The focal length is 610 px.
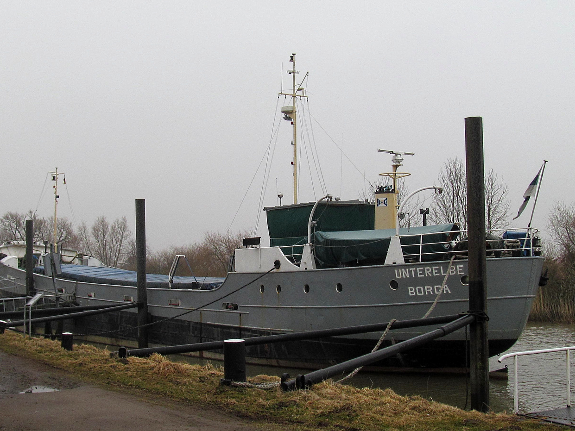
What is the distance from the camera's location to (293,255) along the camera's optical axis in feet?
50.1

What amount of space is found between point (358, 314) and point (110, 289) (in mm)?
10020

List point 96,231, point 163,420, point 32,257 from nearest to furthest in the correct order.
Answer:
point 163,420 → point 32,257 → point 96,231

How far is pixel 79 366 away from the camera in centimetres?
962

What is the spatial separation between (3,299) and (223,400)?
14209mm

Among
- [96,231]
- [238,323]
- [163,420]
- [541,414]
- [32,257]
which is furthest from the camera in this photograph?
[96,231]

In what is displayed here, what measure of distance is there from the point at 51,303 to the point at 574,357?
58.3 ft

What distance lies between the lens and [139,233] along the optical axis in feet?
52.6

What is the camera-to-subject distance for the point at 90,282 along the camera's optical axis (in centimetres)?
2128

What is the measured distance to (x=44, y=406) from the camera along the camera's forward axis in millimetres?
6727

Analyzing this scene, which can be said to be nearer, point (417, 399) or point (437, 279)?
point (417, 399)

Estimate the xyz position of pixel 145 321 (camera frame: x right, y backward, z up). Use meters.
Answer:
(-3.83, -16.17, -2.87)

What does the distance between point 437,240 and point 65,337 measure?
25.9 ft

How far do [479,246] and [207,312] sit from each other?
9809 mm

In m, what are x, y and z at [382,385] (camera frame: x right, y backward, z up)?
(1.99, -12.79, -3.58)

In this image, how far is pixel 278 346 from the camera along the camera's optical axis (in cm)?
1522

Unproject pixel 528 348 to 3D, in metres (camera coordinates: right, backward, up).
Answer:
(7.37, -18.75, -4.09)

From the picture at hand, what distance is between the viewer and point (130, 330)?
781 inches

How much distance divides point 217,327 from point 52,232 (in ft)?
169

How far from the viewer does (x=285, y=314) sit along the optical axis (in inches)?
575

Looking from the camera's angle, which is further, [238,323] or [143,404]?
[238,323]

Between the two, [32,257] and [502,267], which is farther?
[32,257]

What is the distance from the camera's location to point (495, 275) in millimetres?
12268
